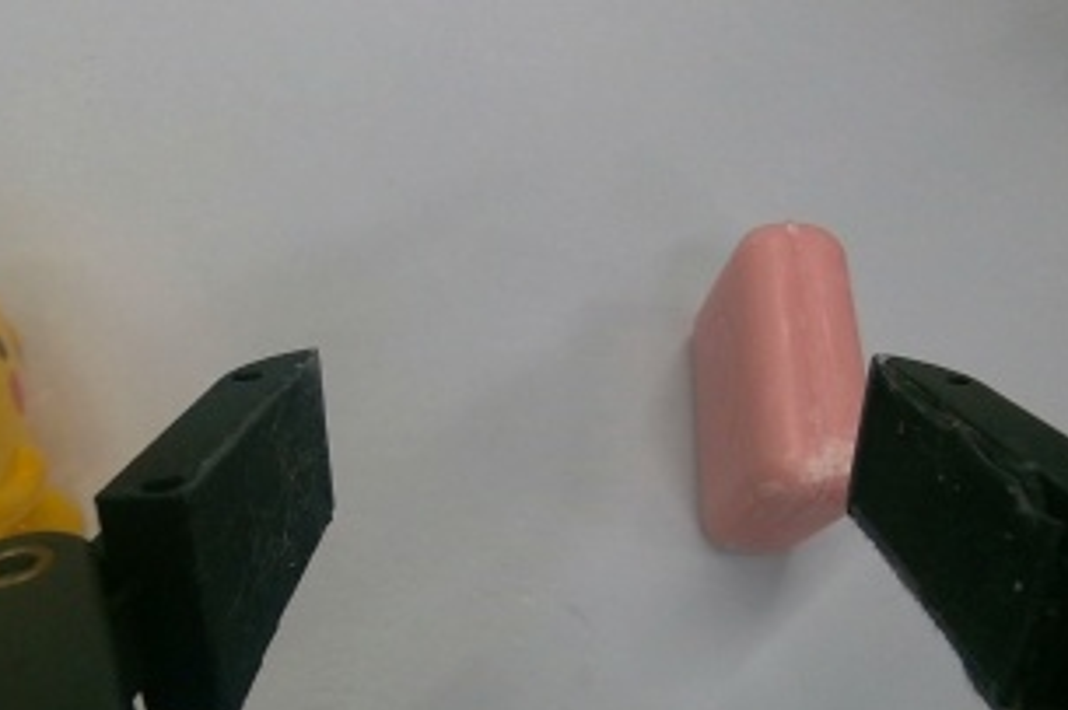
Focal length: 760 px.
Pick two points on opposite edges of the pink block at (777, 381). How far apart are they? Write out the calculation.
True span ≈ 8.4 cm
Edges: (777, 225), (777, 550)
Apparent span = 550 - 225 = 325 px
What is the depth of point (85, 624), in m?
0.063
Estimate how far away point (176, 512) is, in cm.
7.2
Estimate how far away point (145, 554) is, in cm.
7.3
